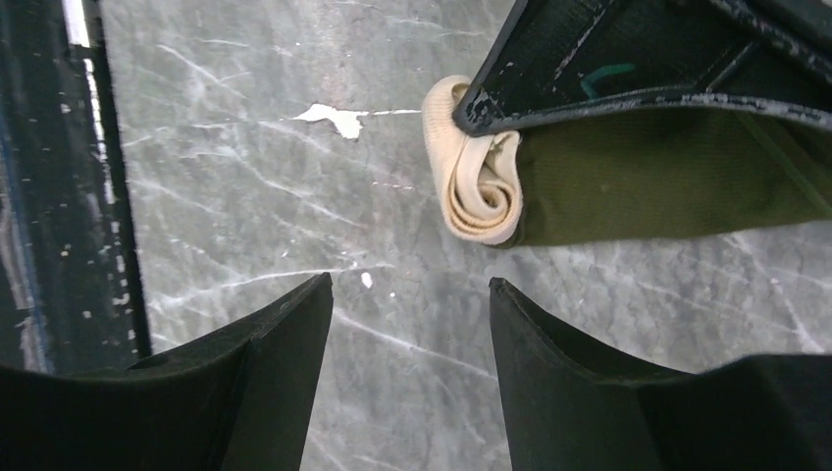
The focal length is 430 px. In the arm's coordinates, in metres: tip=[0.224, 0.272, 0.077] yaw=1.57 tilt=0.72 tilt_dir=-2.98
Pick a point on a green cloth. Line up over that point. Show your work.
Green cloth: pixel (680, 172)
Where the gripper would land: (431, 249)
Error right in the image ~ 0.105 m
Error up in the image ~ 0.039 m
Image right, in the arm's axes = (cos(yaw), sin(yaw)) = (cos(1.57), sin(1.57)) = (0.001, 1.000)
Image up, in the arm's axes = (-sin(yaw), cos(yaw)) = (-1.000, 0.001)
Move = error right * image right + error up * image up = 0.105 * (0.001, 1.000) + 0.039 * (-1.000, 0.001) = (-0.039, 0.105) m
Goal = tip + move = (0.224, 0.272) + (-0.039, 0.105) = (0.185, 0.377) m
Distance to move = sqrt((-0.039)**2 + 0.105**2) = 0.112 m
Lined up before moving (within 0.02 m)? 0.112 >= 0.02, so no
